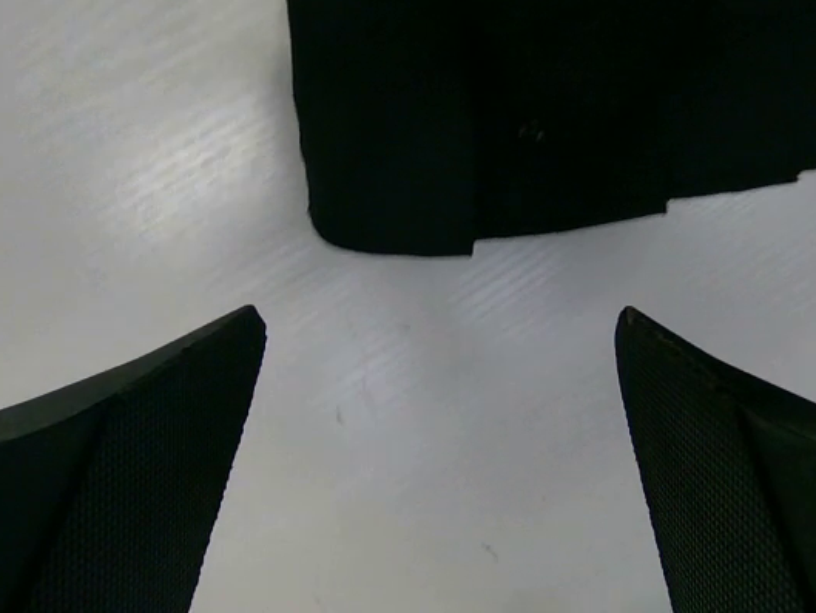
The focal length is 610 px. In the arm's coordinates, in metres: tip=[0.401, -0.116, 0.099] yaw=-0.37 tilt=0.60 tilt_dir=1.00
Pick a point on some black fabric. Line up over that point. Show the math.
Black fabric: pixel (543, 50)
Where the gripper would land: (419, 243)
Offset right in the image ≈ 0.039 m
Offset up in the image ≈ 0.063 m
Image right, in the arm's axes = (cos(yaw), sin(yaw)) = (cos(-0.37), sin(-0.37)) = (0.932, -0.362)
Image up, in the arm's axes = (-sin(yaw), cos(yaw)) = (0.362, 0.932)
Move = offset right × image right + offset up × image up = 0.039 × (0.932, -0.362) + 0.063 × (0.362, 0.932) = (0.059, 0.045) m
Goal = tip + move = (0.401, -0.116) + (0.059, 0.045) = (0.460, -0.071) m
Length of the move = √(0.059² + 0.045²) = 0.074 m
Lined up before the move (within 0.02 m)? 0.074 ≥ 0.02, so no
